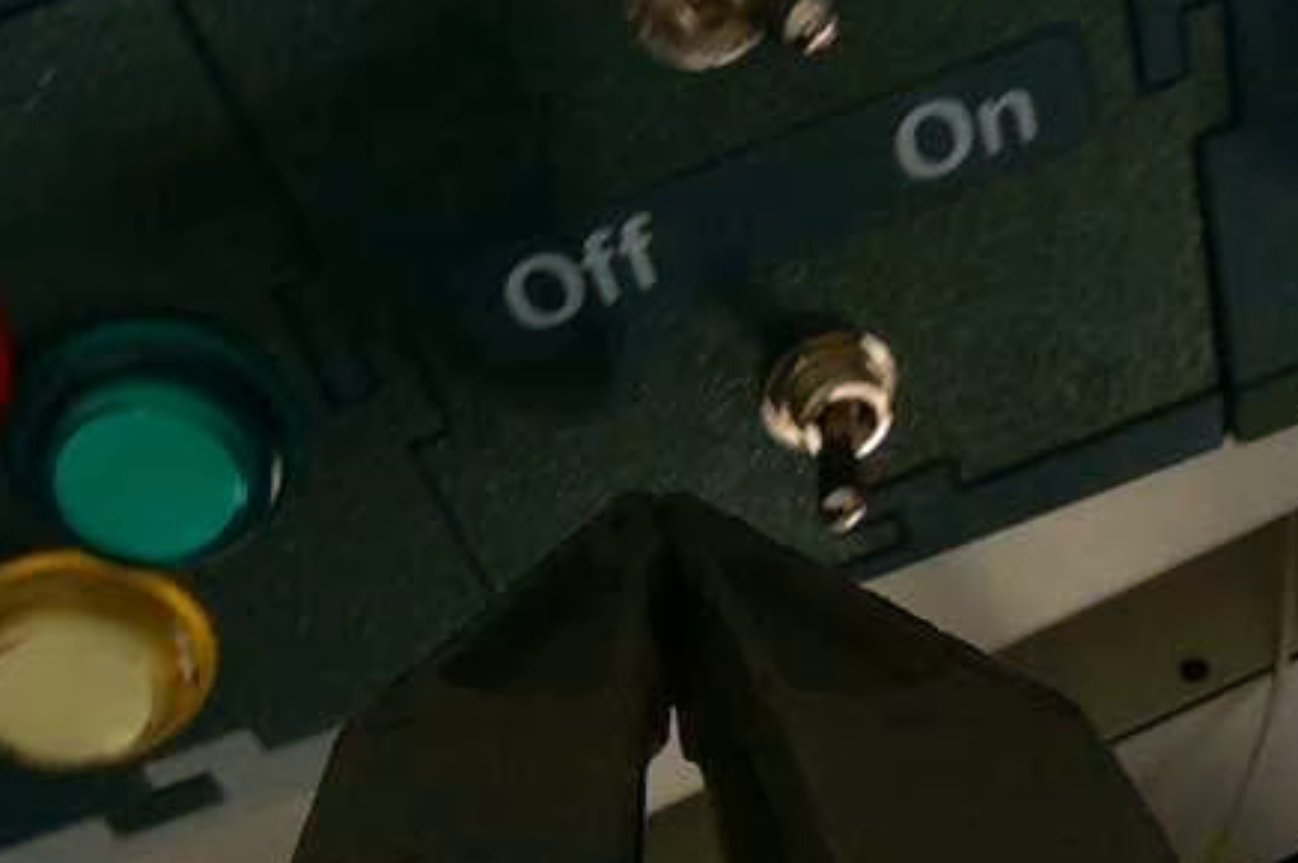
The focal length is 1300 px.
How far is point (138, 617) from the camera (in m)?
0.157
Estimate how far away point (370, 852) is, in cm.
7.1
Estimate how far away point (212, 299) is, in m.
0.144
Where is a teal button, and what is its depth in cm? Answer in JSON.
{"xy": [165, 462], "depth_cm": 14.3}
